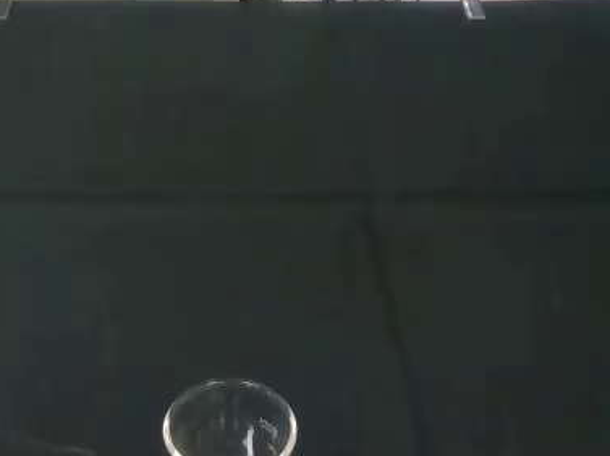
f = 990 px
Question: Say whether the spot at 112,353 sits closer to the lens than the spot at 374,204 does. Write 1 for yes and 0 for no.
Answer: 1

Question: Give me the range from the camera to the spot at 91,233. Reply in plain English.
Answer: 75.4 cm.

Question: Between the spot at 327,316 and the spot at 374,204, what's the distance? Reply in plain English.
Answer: My estimate is 13.5 cm.

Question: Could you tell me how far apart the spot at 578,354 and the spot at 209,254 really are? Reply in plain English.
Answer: 27.0 cm or so.

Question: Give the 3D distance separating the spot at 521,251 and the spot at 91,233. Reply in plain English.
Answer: Approximately 32.9 cm.

